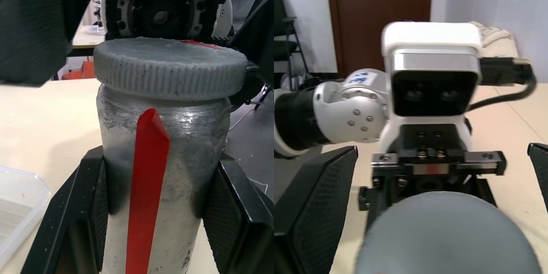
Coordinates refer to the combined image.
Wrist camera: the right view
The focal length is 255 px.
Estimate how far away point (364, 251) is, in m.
0.073
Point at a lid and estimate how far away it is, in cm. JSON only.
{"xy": [448, 240], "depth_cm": 6.8}
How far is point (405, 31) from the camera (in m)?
0.115
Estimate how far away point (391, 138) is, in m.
0.154
